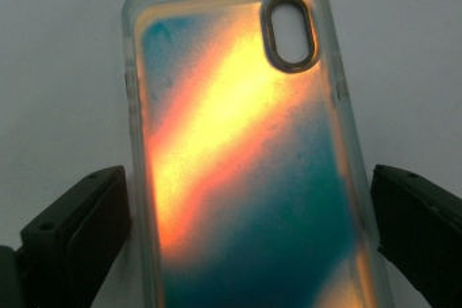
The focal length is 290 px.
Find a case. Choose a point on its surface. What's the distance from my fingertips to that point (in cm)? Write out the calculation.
Where the fingertips would meet: pixel (244, 181), depth ≈ 11.4 cm
Case: pixel (250, 183), depth ≈ 8.6 cm
Forward = object depth − fingertip depth = 8.6 − 11.4 = -2.8 cm
Right of the fingertips ≈ 0.0 cm
Down from the fingertips ≈ -0.1 cm
Straight-line distance = √(forward² + right² + down²) = √((-2.8)² + 0.0² + (-0.1)²) = 2.8 cm
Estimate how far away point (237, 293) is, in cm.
8.1
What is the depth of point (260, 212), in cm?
8.4
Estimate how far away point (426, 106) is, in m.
0.110
